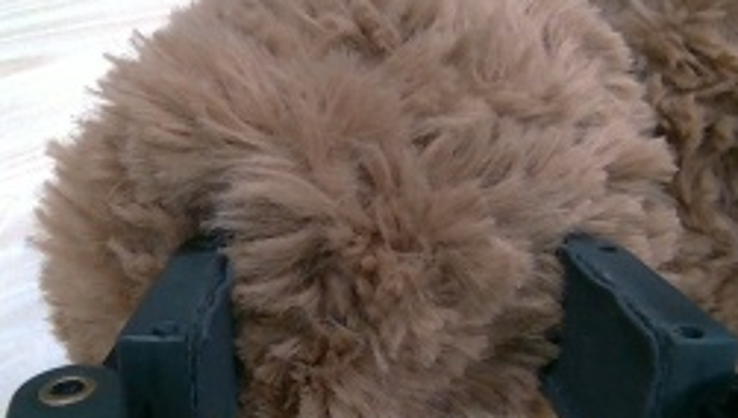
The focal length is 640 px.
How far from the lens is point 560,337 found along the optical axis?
0.097 meters

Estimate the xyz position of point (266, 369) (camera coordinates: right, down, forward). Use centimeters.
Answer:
(-1.5, 2.3, 9.1)

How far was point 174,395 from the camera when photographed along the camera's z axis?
7.1 cm

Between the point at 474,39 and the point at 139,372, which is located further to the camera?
the point at 474,39

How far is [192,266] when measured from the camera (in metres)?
0.088

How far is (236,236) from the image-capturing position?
0.303ft

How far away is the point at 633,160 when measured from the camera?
10.2 cm

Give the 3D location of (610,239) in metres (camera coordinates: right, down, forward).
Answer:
(0.037, 0.005, 0.100)

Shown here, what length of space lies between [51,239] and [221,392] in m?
0.045

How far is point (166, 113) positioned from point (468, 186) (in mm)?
46

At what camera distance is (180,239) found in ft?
0.315

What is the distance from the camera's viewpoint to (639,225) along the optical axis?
0.339ft

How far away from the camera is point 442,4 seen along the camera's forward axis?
0.101 metres

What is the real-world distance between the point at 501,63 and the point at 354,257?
37 millimetres

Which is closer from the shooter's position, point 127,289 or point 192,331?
point 192,331

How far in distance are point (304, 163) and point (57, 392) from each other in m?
0.044

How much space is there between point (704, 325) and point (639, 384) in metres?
0.010

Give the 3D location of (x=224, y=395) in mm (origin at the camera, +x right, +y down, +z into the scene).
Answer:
(-20, 25, 84)

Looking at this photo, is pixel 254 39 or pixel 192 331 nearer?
pixel 192 331

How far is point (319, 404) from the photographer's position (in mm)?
90

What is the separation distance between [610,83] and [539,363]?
0.047 m
